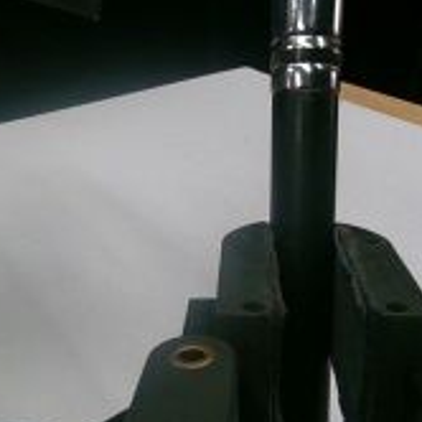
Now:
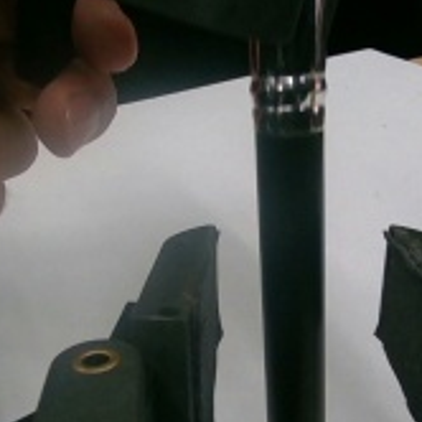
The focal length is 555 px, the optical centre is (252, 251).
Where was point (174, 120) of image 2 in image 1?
[55, 135]
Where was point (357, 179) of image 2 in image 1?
[220, 184]
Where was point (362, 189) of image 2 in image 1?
[223, 193]
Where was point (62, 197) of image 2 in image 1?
out of view
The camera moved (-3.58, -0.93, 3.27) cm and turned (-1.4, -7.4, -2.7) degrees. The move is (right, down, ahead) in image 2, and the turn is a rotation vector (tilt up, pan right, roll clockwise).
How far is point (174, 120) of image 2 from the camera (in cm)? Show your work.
In image 1: (55, 135)
Lens distortion: small
Corrected for the turn = (55, 135) rotated by (1.4, 7.4, 2.7) degrees = (137, 118)
Parallax in x = 137 - 174 = -37 px
Pixels from centre = 137 - 252 = -115 px
Depth = (focal length * move right - pixels from centre * move ahead) / parallax = (555 * (-3.58) - (-115) * 3.27) / (-37) = (-1986.9 - (-376.05)) / (-37) = -1610.85 / (-37) = 43.5 cm
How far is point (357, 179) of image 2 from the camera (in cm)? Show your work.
In image 1: (220, 184)
Lens distortion: small
Corrected for the turn = (220, 184) rotated by (1.4, 7.4, 2.7) degrees = (295, 170)
Parallax in x = 295 - 357 = -62 px
Pixels from centre = 295 - 252 = 43 px
Depth = (focal length * move right - pixels from centre * move ahead) / parallax = (555 * (-3.58) - 43 * 3.27) / (-62) = (-1986.9 - 140.61) / (-62) = -2127.51 / (-62) = 34.3 cm
